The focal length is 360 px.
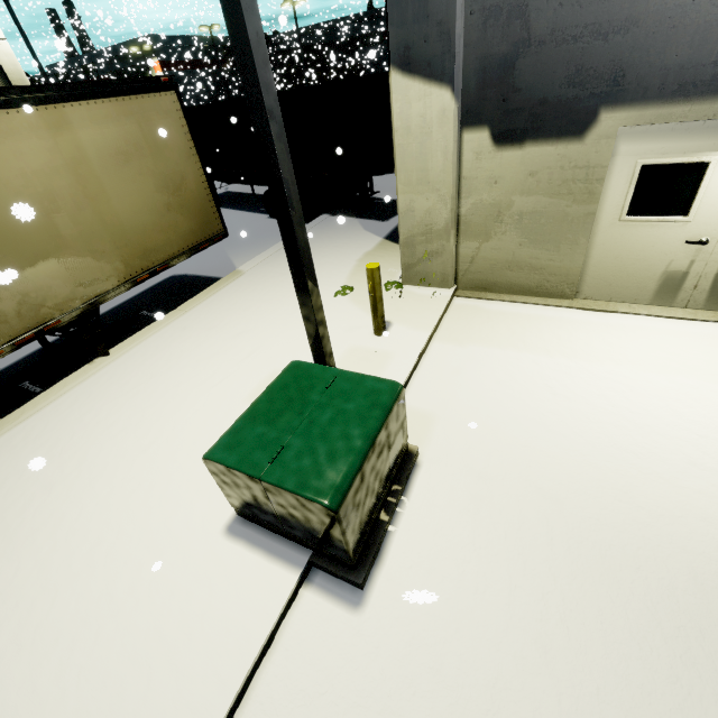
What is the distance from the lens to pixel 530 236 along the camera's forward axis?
5766mm

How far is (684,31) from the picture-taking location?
3.90 meters

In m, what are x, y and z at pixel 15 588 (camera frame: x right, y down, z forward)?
(-3.15, 2.10, 3.29)

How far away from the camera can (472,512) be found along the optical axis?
3.46m

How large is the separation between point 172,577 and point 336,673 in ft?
5.35

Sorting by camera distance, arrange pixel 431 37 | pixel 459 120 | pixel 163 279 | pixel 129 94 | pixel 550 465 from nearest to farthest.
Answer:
1. pixel 550 465
2. pixel 431 37
3. pixel 459 120
4. pixel 129 94
5. pixel 163 279

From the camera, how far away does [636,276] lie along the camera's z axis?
5.53 m

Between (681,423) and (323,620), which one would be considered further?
(681,423)

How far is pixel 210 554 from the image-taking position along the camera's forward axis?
330 cm

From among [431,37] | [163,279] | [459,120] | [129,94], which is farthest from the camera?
[163,279]

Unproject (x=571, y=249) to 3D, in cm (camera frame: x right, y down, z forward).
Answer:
(333, -171, 562)

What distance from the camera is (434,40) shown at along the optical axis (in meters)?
4.68

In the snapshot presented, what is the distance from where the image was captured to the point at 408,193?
598cm

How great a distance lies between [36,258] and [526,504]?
697 cm

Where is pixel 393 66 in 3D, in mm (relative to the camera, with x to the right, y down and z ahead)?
(480, -4099, 5035)

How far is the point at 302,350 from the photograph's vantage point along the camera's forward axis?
5.73 m

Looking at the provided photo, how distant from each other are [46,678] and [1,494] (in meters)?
2.47

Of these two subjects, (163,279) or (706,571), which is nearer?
(706,571)

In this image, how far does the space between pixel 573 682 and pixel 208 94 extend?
219ft

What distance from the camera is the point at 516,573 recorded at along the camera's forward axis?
300 cm

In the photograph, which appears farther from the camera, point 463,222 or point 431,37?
point 463,222

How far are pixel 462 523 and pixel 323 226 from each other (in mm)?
9466

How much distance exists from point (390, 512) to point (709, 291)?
5.71m
